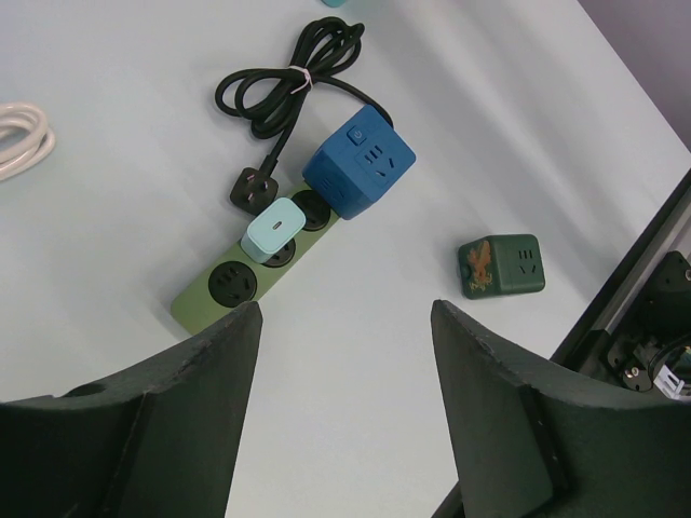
<question>Which way should the dark green plug @ x=500, y=264 slide to reach the farther side edge of the photo, right or left?
A: right
B: left</question>
<answer>B</answer>
<question>If you had to nudge the pale blue plug @ x=276, y=226 out of the gripper's reach, which direction, left or right, in the camera frame would you nudge it?
A: left
B: right</question>
<answer>A</answer>
<question>Is a leftward sweep from the image centre the one that risks meeting the dark green plug @ x=500, y=264?
A: yes
B: no</question>
<answer>B</answer>
